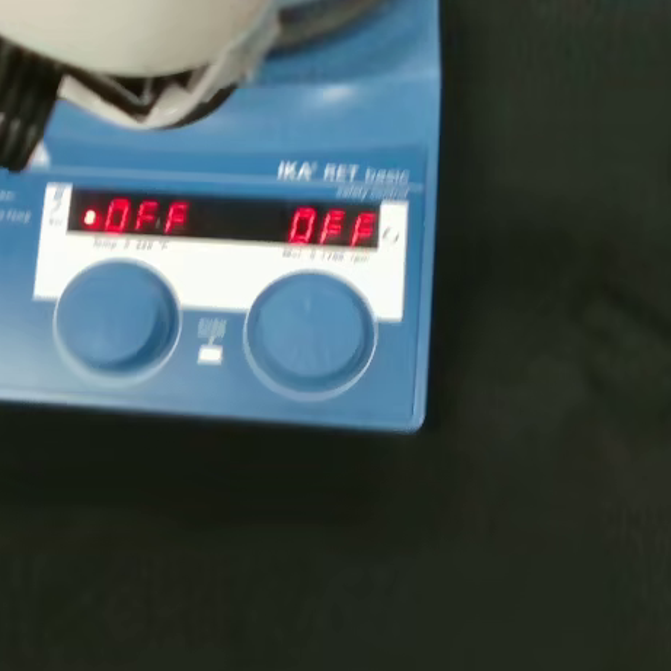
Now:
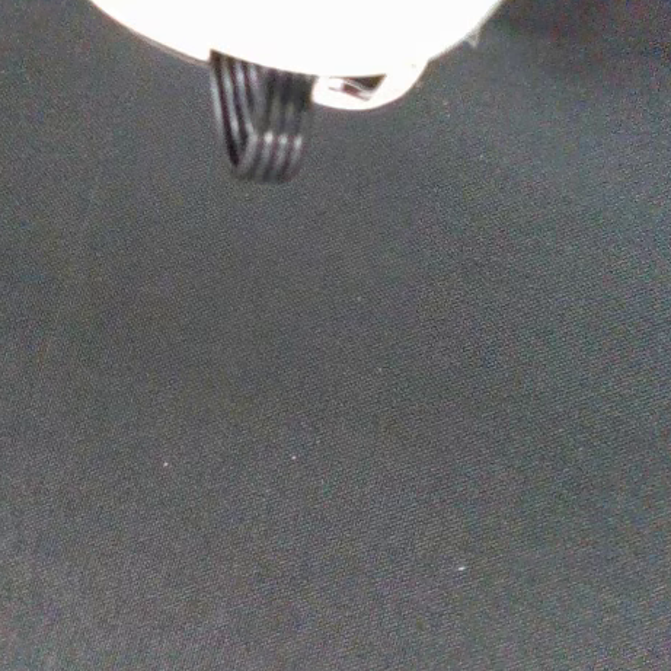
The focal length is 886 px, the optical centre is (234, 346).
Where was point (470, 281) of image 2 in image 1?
out of view
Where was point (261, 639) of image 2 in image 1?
out of view
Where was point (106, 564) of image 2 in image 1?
out of view
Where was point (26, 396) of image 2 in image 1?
out of view
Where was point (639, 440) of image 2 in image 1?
out of view
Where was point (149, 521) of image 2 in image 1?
out of view
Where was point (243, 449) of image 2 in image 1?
out of view
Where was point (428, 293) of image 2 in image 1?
out of view
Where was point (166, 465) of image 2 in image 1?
out of view
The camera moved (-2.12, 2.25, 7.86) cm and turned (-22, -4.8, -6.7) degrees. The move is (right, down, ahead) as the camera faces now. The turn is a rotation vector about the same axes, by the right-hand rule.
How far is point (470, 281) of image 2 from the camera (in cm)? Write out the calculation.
In image 1: out of view, so can't triangulate
Estimated depth ≈ 21.0 cm
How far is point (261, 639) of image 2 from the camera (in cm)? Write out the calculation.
In image 1: out of view, so can't triangulate
Estimated depth ≈ 20.4 cm
